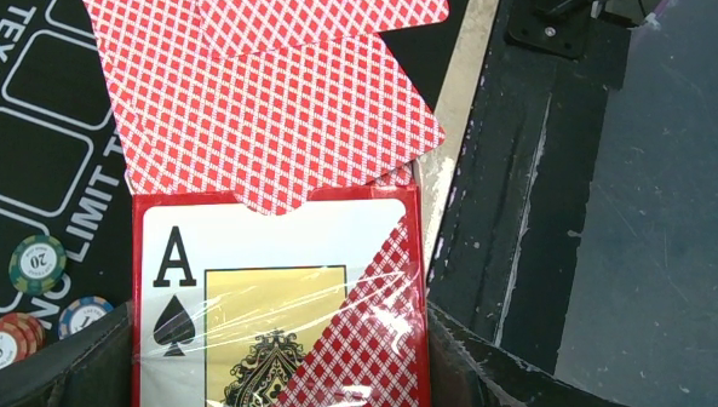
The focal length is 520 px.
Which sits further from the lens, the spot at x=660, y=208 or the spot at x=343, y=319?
the spot at x=660, y=208
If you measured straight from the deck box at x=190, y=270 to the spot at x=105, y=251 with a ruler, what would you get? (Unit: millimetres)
about 320 millimetres
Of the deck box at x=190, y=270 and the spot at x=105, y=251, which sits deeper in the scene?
the spot at x=105, y=251
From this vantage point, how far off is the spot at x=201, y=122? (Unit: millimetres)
about 117 millimetres
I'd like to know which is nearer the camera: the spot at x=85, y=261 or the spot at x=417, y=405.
the spot at x=417, y=405
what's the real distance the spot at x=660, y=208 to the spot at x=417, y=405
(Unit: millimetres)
about 430 millimetres
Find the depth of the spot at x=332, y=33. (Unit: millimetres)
about 125 millimetres
